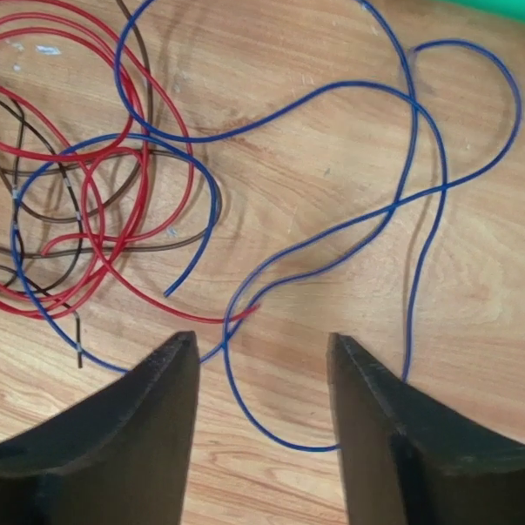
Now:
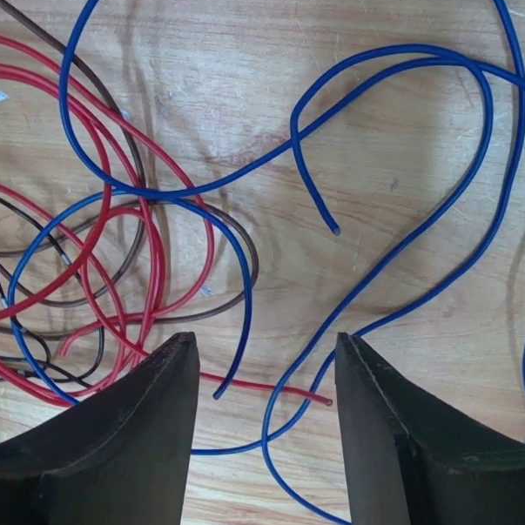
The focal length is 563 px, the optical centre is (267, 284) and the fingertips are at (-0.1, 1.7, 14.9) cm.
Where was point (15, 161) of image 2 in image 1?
[47, 101]
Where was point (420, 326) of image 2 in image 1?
[329, 286]
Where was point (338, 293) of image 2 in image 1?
[273, 249]
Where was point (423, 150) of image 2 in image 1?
[350, 151]
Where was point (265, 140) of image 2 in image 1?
[244, 123]
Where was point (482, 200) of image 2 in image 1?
[383, 193]
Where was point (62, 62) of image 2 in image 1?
[122, 28]
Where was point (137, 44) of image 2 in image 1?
[172, 40]
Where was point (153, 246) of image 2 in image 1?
[141, 187]
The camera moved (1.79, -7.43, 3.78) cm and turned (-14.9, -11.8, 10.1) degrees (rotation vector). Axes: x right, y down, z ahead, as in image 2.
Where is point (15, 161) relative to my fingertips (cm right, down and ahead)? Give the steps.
Match in image 1: (47, 101)
Lens distortion: small
With the camera's turn undone = (47, 101) rotated by (14.9, 11.8, -10.1) degrees = (112, -25)
Shift in y = -25 - 161 = -186 px
Pixels from centre = -25 - 284 = -309 px
Depth = (focal length × move down - pixels from centre × move ahead) / shift = (563 × (-7.43) - (-309) × 3.78) / (-186) = (-4183.09 - (-1168.02)) / (-186) = -3015.07 / (-186) = 16.2 cm
Right of the camera = (x - centre x) × depth / focal length = (15 - 267) × 16.2 / 563 = -7.3 cm
Down from the camera = (y - centre y) × depth / focal length = (161 - 284) × 16.2 / 563 = -3.5 cm
From the fingertips = (right, down, depth) - fingertips = (-7.3, -3.5, 16.2) - (-0.1, 1.7, 14.9) = (-7.2, -5.2, 1.3) cm
If I closed now, would that point be between the fingertips? no
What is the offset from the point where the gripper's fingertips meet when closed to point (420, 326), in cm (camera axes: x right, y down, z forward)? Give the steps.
Match in image 1: (329, 286)
Lens distortion: small
With the camera's turn undone = (329, 286) rotated by (14.9, 11.8, -10.1) degrees = (441, 110)
Shift in y = 110 - 326 = -216 px
Pixels from centre = 110 - 284 = -174 px
Depth = (focal length × move down - pixels from centre × move ahead) / shift = (563 × (-7.43) - (-174) × 3.78) / (-216) = (-4183.09 - (-657.72)) / (-216) = -3525.37 / (-216) = 16.3 cm
Right of the camera = (x - centre x) × depth / focal length = (420 - 267) × 16.3 / 563 = 4.4 cm
Down from the camera = (y - centre y) × depth / focal length = (326 - 284) × 16.3 / 563 = 1.2 cm
From the fingertips = (right, down, depth) - fingertips = (4.4, 1.2, 16.3) - (-0.1, 1.7, 14.9) = (4.5, -0.5, 1.4) cm
If I closed now, would that point be between the fingertips? maybe
